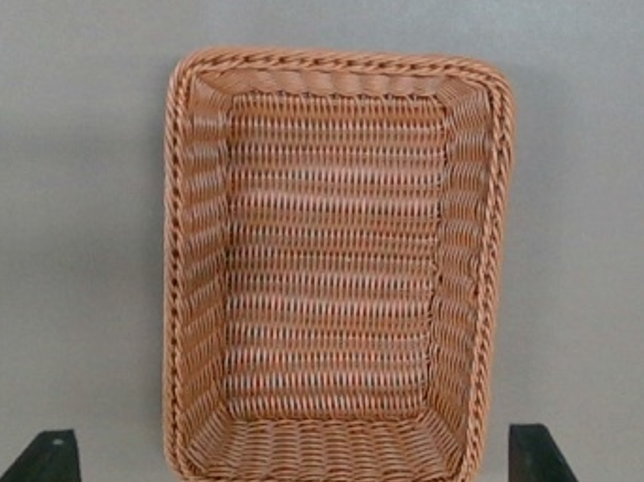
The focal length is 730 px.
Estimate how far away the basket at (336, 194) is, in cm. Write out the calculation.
Physical size ≈ 24.2 cm
Edge pixels: (167, 270), (496, 277)
Apparent size = √((496 - 167)² + (277 - 270)²) = 329 px
Distance from the camera = focal length × physical size / apparent size = 730 × 24.2 / 329 = 53.7 cm
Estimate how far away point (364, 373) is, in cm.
60.8
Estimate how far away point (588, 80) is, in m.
0.569
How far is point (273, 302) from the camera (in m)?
0.596
